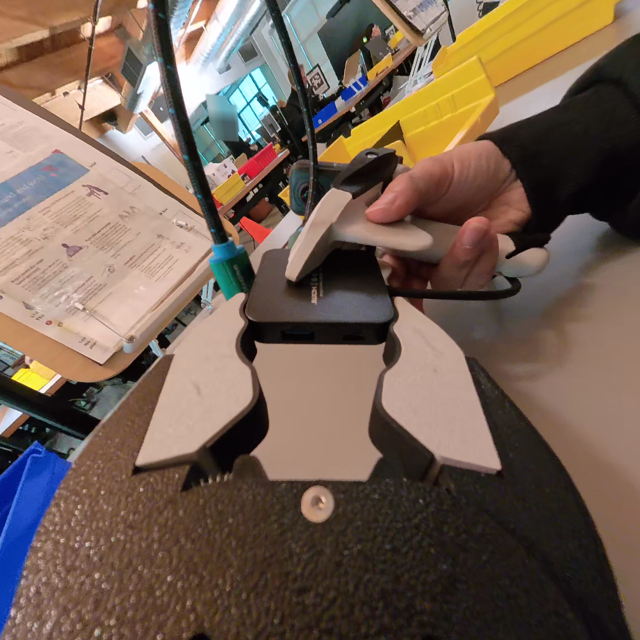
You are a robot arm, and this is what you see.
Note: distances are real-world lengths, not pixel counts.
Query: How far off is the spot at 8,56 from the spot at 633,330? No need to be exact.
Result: ~6.43 metres
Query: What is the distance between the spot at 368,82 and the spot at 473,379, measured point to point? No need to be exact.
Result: ~4.33 metres
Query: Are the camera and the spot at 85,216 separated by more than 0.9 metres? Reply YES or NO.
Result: NO
